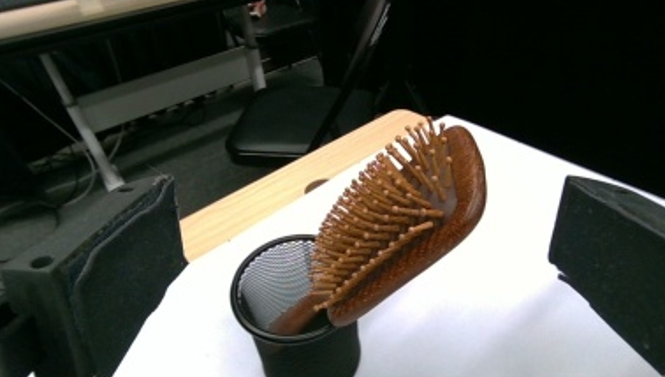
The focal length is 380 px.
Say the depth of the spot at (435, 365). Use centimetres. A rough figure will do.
Roughly 31 centimetres.
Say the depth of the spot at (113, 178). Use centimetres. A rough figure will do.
Roughly 152 centimetres.
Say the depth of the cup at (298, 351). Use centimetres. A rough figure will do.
Roughly 25 centimetres.
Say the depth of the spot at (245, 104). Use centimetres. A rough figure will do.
Roughly 207 centimetres.
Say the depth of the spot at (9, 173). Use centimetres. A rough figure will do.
Roughly 131 centimetres.
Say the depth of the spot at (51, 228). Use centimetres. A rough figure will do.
Roughly 139 centimetres.
